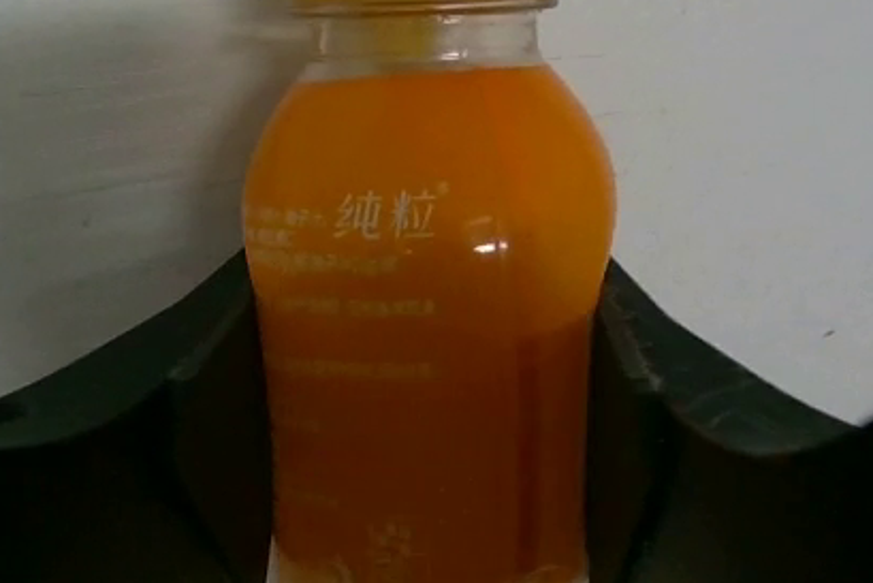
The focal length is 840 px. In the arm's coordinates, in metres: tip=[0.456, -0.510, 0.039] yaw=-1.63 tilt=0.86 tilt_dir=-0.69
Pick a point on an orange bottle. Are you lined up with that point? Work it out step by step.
Orange bottle: at (430, 353)
Spot straight below the gripper: (385, 234)
Offset right in the image ≈ -0.024 m, after correcting for the viewing angle (in raw pixels, the point is right of the landing spot)
Offset up in the image ≈ 0.004 m
Image right, in the arm's axes = (cos(yaw), sin(yaw)) = (cos(-1.63), sin(-1.63)) = (-0.059, -0.998)
Image up, in the arm's axes = (-sin(yaw), cos(yaw)) = (0.998, -0.059)
Move = offset right * image right + offset up * image up = -0.024 * (-0.059, -0.998) + 0.004 * (0.998, -0.059) = (0.005, 0.024) m
Target = tip + move = (0.456, -0.510) + (0.005, 0.024) = (0.461, -0.486) m
Length of the move = sqrt(0.005^2 + 0.024^2) = 0.025 m
Lined up (within 0.02 m)? 0.025 >= 0.02, so no
